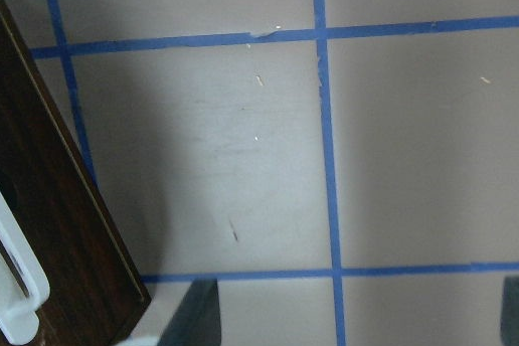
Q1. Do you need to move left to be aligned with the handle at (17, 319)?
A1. Yes.

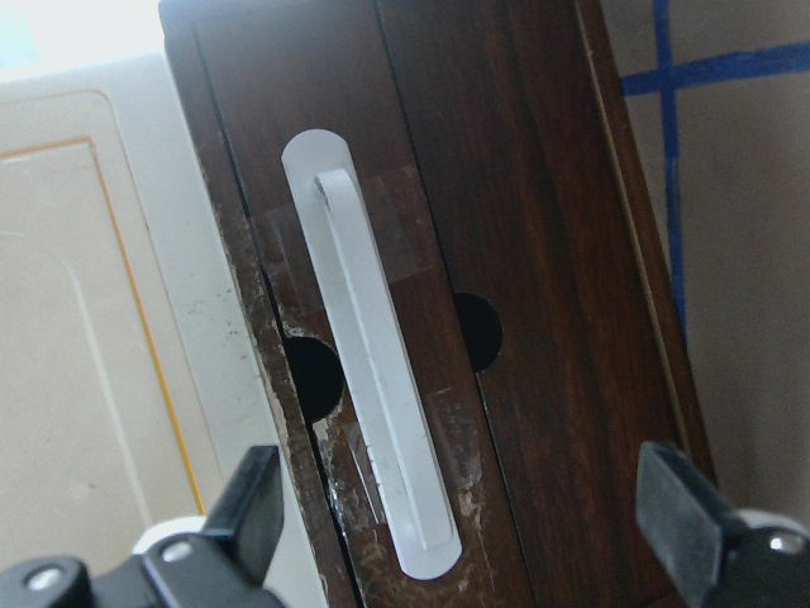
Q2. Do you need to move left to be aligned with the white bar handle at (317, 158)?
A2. Yes.

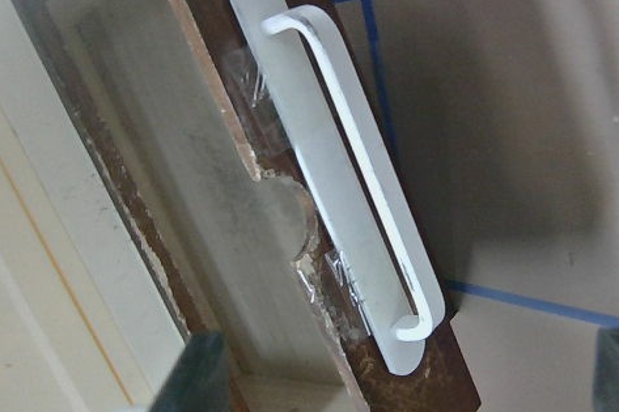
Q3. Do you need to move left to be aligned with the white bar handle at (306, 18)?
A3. Yes.

